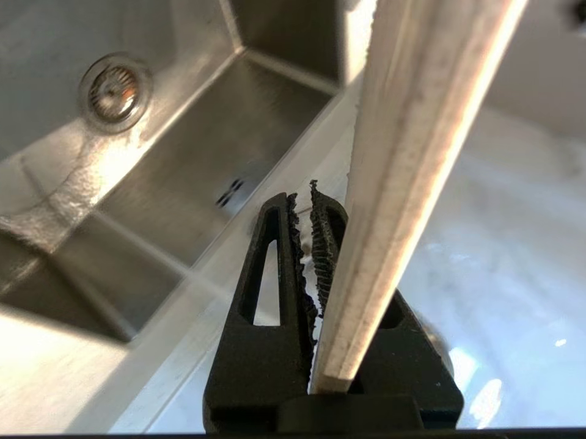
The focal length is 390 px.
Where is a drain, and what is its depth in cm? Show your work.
Pixel: (114, 96)
Endpoints: (96, 128), (132, 58)
Apparent span = √((132 - 96)² + (128 - 58)²) = 79 px
Actual span ≈ 11.1 cm
Distance from the camera = focal length × actual span / apparent span = 390 × 11.1 / 79 = 54.8 cm
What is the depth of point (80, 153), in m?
0.556
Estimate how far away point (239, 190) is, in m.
0.594
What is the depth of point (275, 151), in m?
0.613
